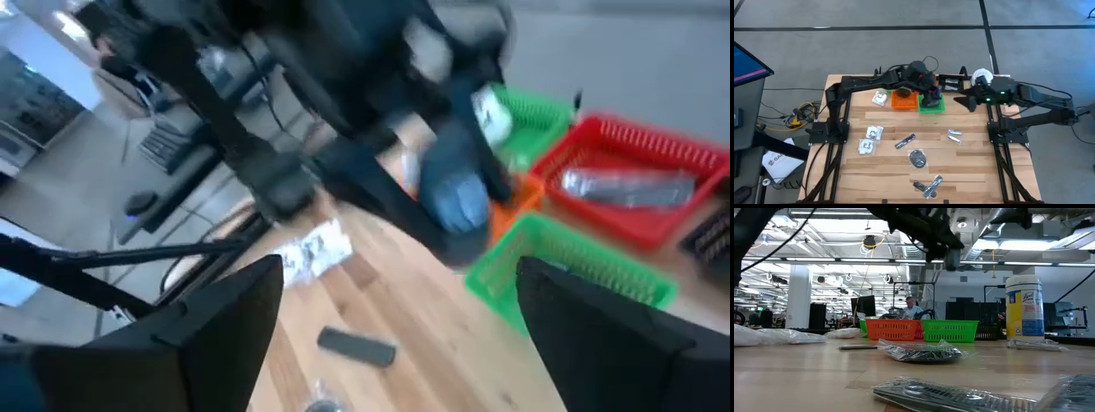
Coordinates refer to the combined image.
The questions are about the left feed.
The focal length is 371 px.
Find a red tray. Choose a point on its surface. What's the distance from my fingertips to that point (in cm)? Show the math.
Where the fingertips would meet: at (400, 269), depth: about 10.9 cm
Red tray: at (639, 182), depth: about 41.0 cm
Ahead = object depth - fingertip depth = 41.0 - 10.9 = 30.1 cm
Right of the fingertips: about 29.7 cm
Down from the fingertips: about -4.6 cm
Straight-line distance = sqrt(ahead^2 + right^2 + down^2) = sqrt(30.1^2 + 29.7^2 + (-4.6)^2) = 42.5 cm
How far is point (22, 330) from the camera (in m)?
3.142
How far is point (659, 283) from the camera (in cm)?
31.1
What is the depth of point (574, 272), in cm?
39.7
